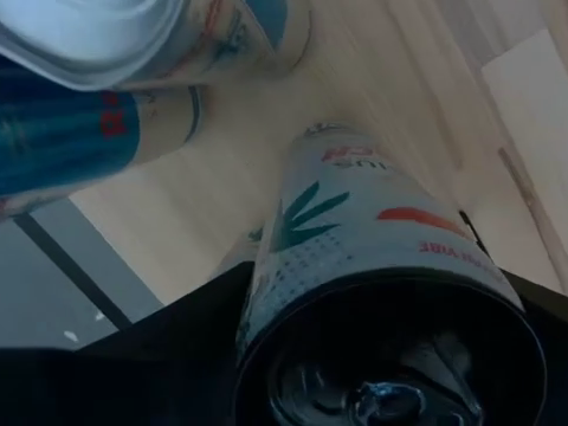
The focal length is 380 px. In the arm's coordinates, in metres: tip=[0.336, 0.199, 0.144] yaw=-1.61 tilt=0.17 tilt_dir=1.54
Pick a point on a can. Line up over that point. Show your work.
Can: at (346, 276)
Going straight down, the gripper lands at: (377, 283)
Gap right in the picture ≈ -0.003 m
Gap up in the picture ≈ 0.024 m
Picture right, in the arm's axes = (cos(yaw), sin(yaw)) = (cos(-1.61), sin(-1.61)) = (-0.039, -0.999)
Picture up, in the arm's axes = (-sin(yaw), cos(yaw)) = (0.999, -0.039)
Move = gap right × picture right + gap up × picture up = -0.003 × (-0.039, -0.999) + 0.024 × (0.999, -0.039) = (0.024, 0.002) m
Goal = tip + move = (0.336, 0.199) + (0.024, 0.002) = (0.360, 0.201) m
Distance to move = √(0.024² + 0.002²) = 0.024 m
Lined up to begin with (within 0.02 m)? 0.024 ≥ 0.02, so no
